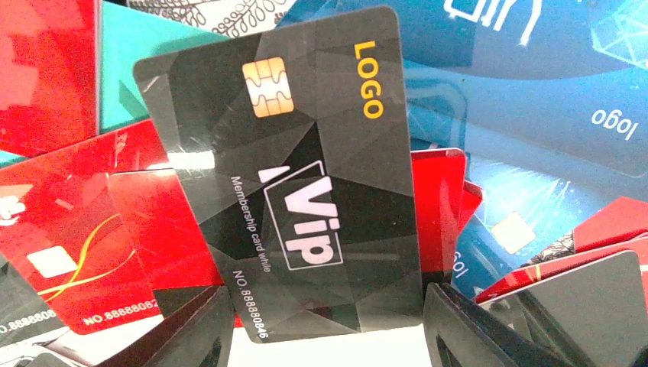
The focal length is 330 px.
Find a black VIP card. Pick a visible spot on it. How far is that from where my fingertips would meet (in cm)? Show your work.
Where the fingertips would meet: at (332, 303), depth: about 9.5 cm
Black VIP card: at (275, 103), depth: about 7.0 cm
Forward = object depth - fingertip depth = 7.0 - 9.5 = -2.5 cm
Right of the fingertips: about -1.3 cm
Down from the fingertips: about -5.2 cm
Total distance = sqrt(forward^2 + right^2 + down^2) = sqrt((-2.5)^2 + (-1.3)^2 + (-5.2)^2) = 5.9 cm
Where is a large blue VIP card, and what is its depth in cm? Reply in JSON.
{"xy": [527, 69], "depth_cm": 7.4}
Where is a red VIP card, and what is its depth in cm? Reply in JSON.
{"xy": [66, 246], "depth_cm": 8.8}
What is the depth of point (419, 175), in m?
0.080
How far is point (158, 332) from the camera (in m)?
0.065
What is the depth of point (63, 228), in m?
0.086
